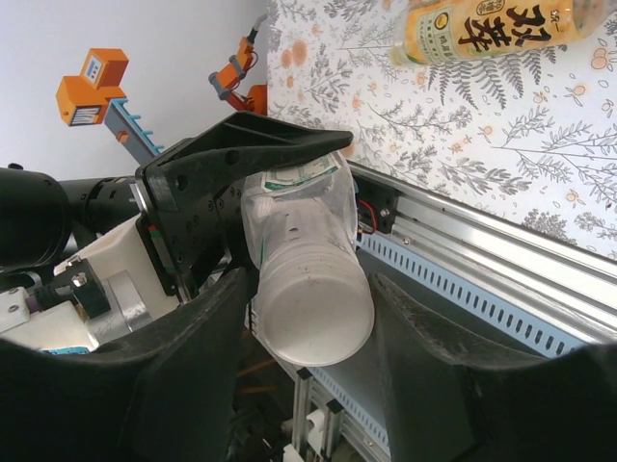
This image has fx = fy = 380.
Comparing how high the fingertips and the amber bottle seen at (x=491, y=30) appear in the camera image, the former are lower.
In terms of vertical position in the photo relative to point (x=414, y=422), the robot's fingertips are further up.
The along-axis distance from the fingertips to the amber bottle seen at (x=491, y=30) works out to 26 cm.
